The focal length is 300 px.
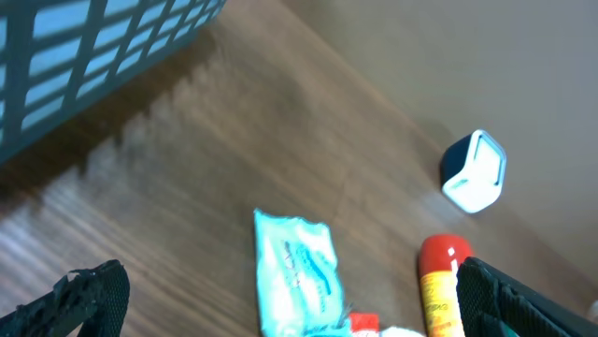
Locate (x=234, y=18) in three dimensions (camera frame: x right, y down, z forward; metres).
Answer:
(-0.094, -0.217, 0.435)

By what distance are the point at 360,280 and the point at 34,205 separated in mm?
274

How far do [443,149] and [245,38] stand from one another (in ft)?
1.527

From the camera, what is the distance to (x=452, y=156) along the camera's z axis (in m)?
0.563

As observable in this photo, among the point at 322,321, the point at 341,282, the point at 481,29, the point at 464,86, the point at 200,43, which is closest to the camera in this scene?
the point at 322,321

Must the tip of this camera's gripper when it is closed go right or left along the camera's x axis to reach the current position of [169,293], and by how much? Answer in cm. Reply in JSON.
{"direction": "left", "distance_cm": 8.7}

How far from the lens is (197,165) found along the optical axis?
269 mm

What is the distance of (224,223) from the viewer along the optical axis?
10.06 inches

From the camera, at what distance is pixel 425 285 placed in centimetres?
34.4

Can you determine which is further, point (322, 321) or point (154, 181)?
point (154, 181)

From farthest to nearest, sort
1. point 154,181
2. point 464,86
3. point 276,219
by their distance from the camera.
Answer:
point 464,86
point 276,219
point 154,181

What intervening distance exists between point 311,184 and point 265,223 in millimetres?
104

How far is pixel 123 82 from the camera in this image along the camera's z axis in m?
0.254

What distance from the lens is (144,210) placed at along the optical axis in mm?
222

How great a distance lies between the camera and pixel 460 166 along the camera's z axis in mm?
520

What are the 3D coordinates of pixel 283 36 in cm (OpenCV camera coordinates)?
(-2.7, -21.5, 49.3)

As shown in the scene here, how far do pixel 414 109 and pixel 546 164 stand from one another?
291 mm

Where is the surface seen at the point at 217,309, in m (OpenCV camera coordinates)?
(-0.059, 0.100, 0.215)

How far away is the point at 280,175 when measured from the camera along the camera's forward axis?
32.4 cm

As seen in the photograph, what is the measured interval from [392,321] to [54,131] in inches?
13.30

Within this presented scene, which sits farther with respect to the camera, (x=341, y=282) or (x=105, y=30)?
(x=341, y=282)

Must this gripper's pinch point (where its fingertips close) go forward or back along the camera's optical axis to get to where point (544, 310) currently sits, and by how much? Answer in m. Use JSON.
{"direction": "back", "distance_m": 0.032}

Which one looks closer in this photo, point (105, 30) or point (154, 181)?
point (105, 30)

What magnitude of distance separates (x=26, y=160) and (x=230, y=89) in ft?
0.662

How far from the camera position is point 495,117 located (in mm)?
587

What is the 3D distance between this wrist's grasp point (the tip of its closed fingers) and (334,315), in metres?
0.145

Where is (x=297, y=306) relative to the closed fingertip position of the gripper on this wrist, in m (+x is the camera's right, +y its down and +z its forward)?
(-0.001, 0.063, 0.118)
